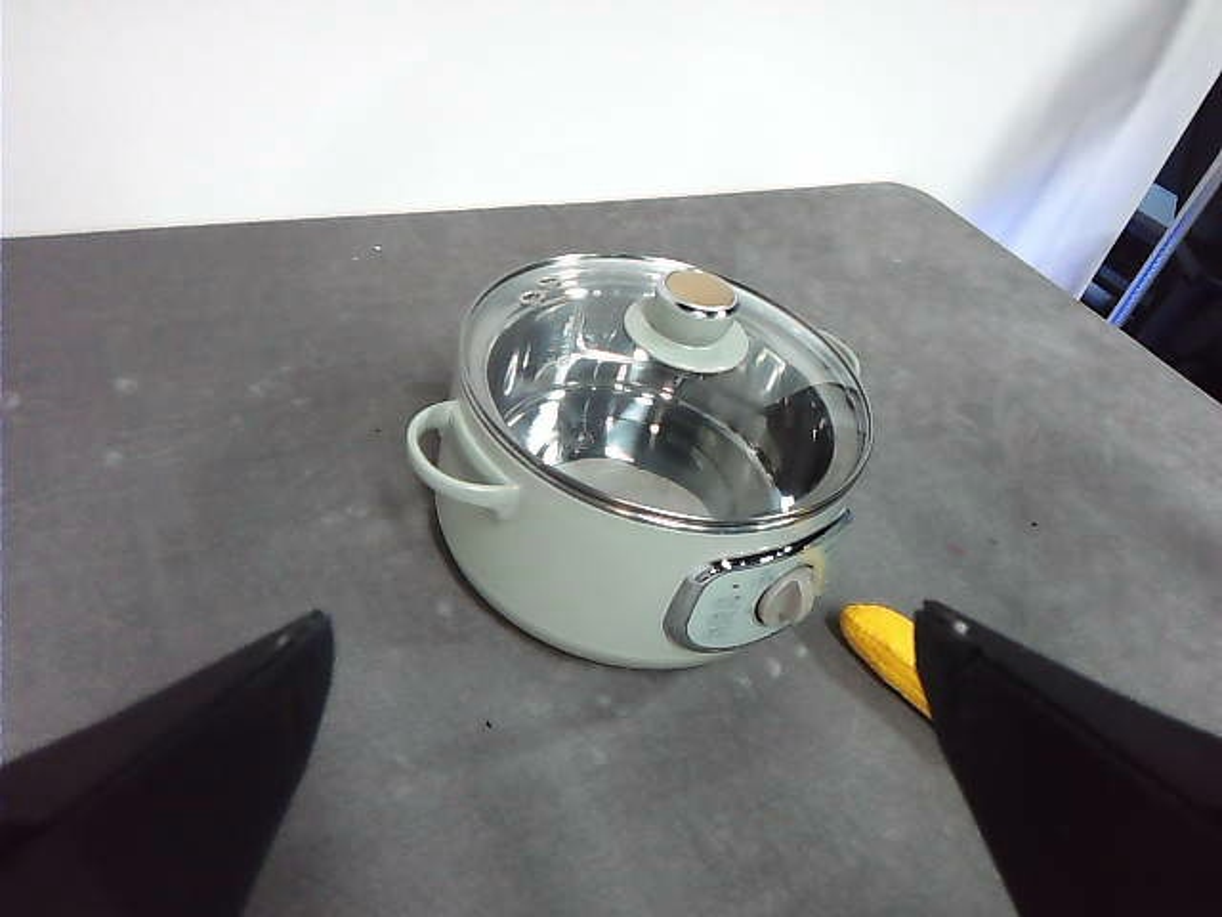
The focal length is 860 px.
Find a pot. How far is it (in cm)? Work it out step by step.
Location: (571, 556)
Edge pixels: (454, 386), (828, 540)
Size in the image = sqrt((828 - 454)^2 + (540 - 386)^2) = 404 px
Physical size ≈ 20.9 cm
Distance = focal length * physical size / size in the image = 860 * 20.9 / 404 = 44.5 cm
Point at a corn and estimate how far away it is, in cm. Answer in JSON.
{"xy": [881, 646], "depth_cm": 52.7}
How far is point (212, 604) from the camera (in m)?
0.477
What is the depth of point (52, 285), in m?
0.641
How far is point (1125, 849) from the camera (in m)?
0.087
